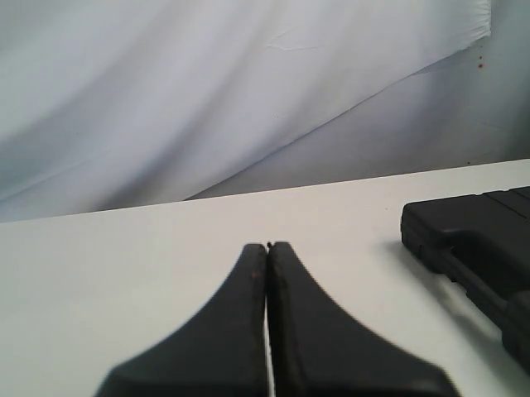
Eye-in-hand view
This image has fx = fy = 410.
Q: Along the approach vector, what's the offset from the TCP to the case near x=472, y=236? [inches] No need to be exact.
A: The case near x=472, y=236: 12 in.
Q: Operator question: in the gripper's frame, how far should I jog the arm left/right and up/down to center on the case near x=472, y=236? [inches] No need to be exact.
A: You'd move 9 in right and 6 in down.
